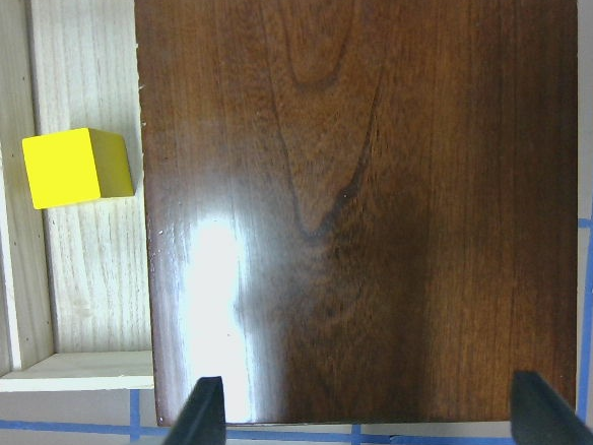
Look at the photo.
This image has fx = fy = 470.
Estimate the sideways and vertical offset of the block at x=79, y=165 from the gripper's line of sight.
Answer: 183 mm left, then 73 mm up
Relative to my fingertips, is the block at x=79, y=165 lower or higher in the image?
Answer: higher
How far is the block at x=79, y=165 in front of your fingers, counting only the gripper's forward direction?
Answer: 169 mm
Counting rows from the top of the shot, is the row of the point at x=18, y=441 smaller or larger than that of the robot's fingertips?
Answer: larger
